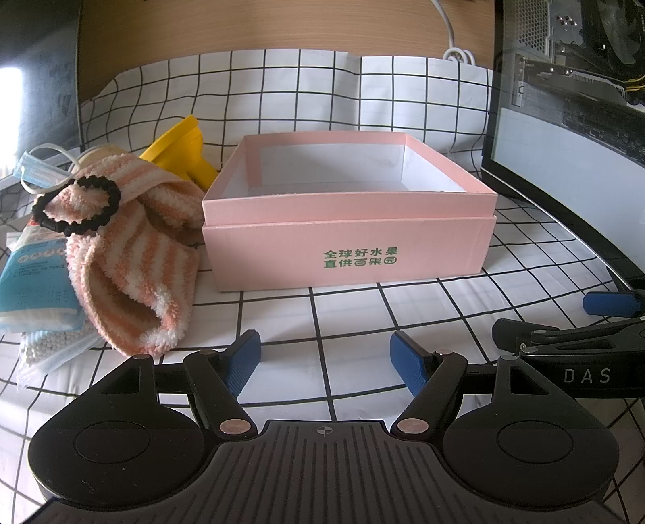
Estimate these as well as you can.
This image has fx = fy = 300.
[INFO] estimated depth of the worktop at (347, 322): 17.6 centimetres
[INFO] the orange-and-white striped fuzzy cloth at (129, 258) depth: 16.0 centimetres
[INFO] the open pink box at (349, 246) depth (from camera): 19.2 centimetres
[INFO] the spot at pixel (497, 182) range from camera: 39.1 centimetres
